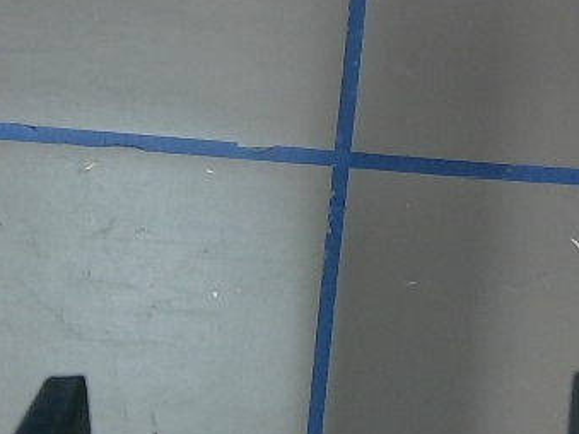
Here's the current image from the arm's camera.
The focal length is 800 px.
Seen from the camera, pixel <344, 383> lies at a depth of 51.4cm.
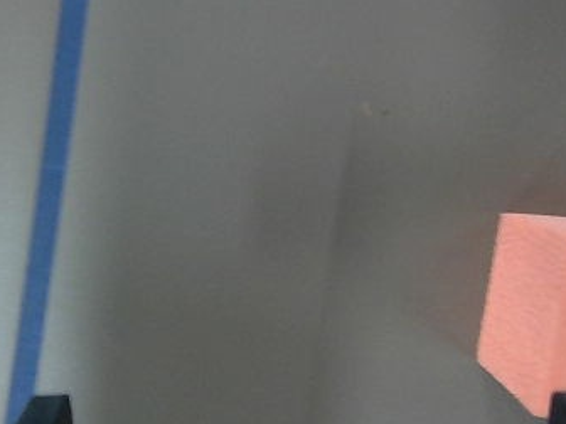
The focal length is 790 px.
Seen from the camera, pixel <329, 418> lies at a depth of 31.2cm.
